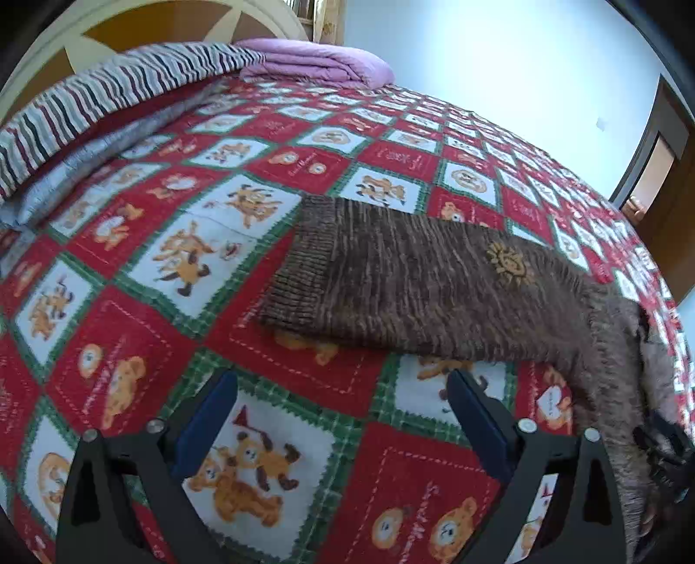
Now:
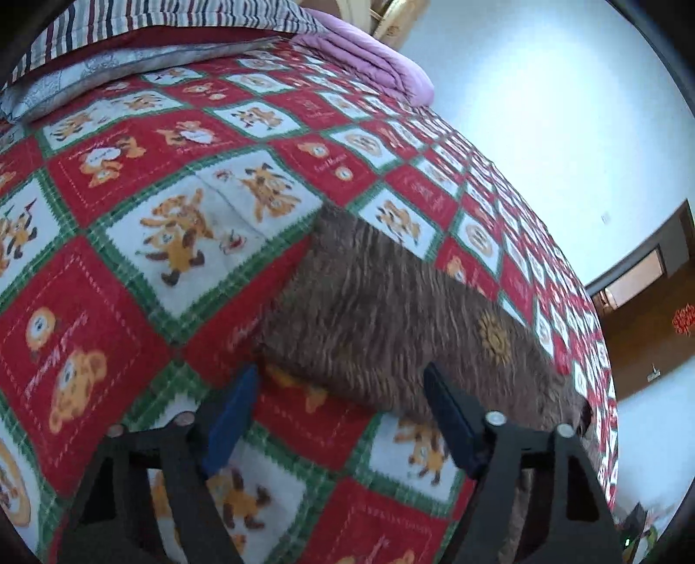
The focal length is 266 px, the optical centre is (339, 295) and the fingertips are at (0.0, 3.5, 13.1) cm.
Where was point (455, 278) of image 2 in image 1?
[452, 220]
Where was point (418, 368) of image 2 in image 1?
[425, 304]
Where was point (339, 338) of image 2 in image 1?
[338, 296]
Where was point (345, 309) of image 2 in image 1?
[338, 272]
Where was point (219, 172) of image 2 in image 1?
[206, 203]
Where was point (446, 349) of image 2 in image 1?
[453, 282]
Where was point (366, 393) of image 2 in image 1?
[369, 335]
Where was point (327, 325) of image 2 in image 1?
[323, 288]
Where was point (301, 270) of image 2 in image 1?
[291, 253]
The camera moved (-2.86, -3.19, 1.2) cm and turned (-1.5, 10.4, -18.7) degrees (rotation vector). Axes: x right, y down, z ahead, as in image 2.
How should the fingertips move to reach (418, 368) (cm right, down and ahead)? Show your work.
Match in image 1: (425, 304)
Lens distortion: small
Without the rotation = (425, 304) rotated by (1.5, -10.4, 18.7) degrees = (369, 315)
Shift in y = 315 - 368 = -53 px
Pixels from centre = 315 - 295 = 20 px
Depth = (focal length * move down - pixels from centre * move ahead) / shift = (266 * (-3.19) - 20 * 1.2) / (-53) = (-848.54 - 24) / (-53) = -872.54 / (-53) = 16.5 cm
Right of the camera: about 5.2 cm
Down from the camera: about 4.8 cm
From the fingertips = (right, down, depth) - fingertips = (5.2, 4.8, 16.5) - (0.0, 3.5, 13.1) = (5.2, 1.3, 3.4) cm
Between the fingers? no
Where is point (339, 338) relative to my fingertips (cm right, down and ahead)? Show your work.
Match in image 1: (338, 296)
Lens distortion: small
Without the rotation = (338, 296) rotated by (1.5, -10.4, 18.7) degrees = (291, 281)
Shift in y = 281 - 338 = -57 px
Pixels from centre = 281 - 295 = -14 px
Depth = (focal length * move down - pixels from centre * move ahead) / shift = (266 * (-3.19) - (-14) * 1.2) / (-57) = (-848.54 - (-16.8)) / (-57) = -831.74 / (-57) = 14.6 cm
Right of the camera = (x - centre x) * depth / focal length = (339 - 339) * 14.6 / 266 = 0.0 cm
Down from the camera = (y - centre y) * depth / focal length = (338 - 295) * 14.6 / 266 = 2.4 cm
From the fingertips = (right, down, depth) - fingertips = (0.0, 2.4, 14.6) - (0.0, 3.5, 13.1) = (0.0, -1.1, 1.5) cm
Between the fingers? no
